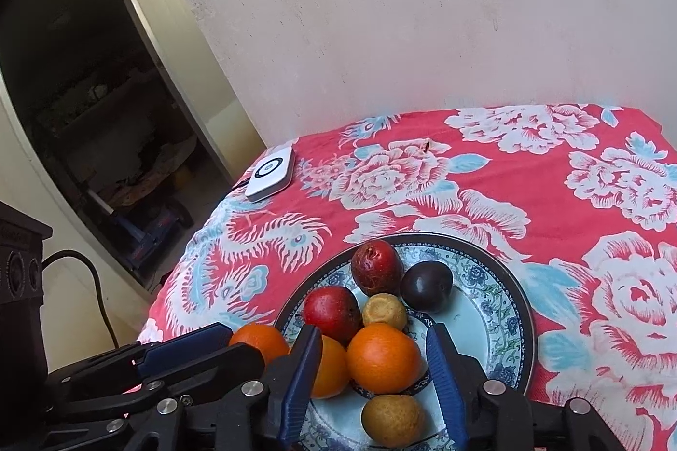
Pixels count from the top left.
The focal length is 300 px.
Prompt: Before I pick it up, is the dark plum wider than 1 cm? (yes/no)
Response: Yes

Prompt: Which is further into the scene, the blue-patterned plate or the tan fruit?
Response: blue-patterned plate

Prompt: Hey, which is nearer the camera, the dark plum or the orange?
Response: orange

